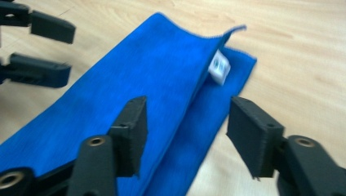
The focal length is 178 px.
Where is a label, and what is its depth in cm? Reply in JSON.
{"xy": [218, 67], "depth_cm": 16.2}
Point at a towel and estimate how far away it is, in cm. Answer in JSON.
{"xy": [155, 81], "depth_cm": 18.8}
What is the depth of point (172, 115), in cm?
16.2
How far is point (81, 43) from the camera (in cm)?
24.9
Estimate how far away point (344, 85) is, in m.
0.165
